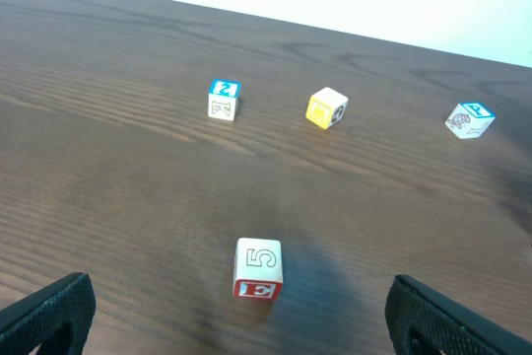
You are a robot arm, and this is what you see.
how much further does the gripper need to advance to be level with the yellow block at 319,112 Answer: ~27.5 cm
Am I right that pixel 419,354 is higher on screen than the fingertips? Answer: no
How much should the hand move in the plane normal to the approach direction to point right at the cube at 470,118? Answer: right: 26.0 cm and down: 2.4 cm
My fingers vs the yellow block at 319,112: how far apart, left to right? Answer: right: 9.0 cm
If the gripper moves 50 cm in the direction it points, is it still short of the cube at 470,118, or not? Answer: no
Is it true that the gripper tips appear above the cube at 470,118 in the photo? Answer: no
